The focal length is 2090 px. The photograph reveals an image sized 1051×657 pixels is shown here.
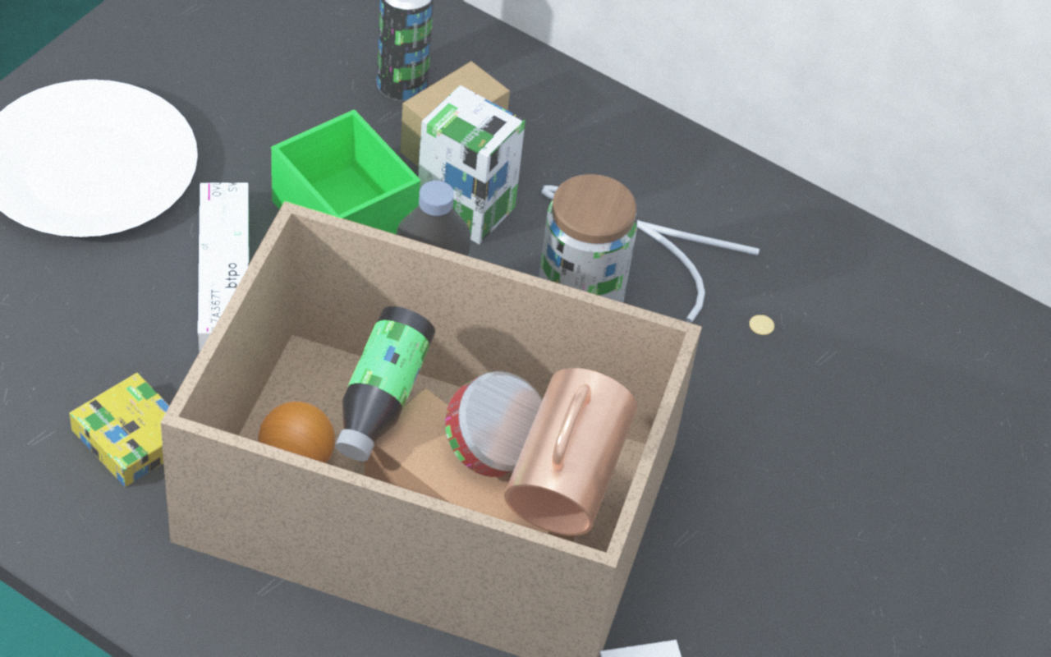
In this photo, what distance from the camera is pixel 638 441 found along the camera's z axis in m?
1.900

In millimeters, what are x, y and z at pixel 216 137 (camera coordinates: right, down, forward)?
(-311, -192, 2105)

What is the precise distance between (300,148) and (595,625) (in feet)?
1.972

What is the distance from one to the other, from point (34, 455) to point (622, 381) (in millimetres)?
522

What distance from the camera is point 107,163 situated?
2.065 metres

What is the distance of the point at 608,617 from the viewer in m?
1.701

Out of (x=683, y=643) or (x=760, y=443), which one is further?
(x=760, y=443)

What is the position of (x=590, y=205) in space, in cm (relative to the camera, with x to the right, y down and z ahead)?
(5.9, -11.2, 190.5)

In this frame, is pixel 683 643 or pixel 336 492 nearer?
pixel 336 492

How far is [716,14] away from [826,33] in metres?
0.123

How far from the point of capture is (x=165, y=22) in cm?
220.7

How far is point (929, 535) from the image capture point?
1.865m

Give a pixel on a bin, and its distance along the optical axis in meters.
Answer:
(345, 174), 2.083 meters

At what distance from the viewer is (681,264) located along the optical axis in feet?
6.720

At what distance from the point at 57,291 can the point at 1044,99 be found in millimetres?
928

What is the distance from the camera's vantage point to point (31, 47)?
10.957 feet

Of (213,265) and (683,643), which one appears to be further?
(213,265)

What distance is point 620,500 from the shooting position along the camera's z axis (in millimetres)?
1857
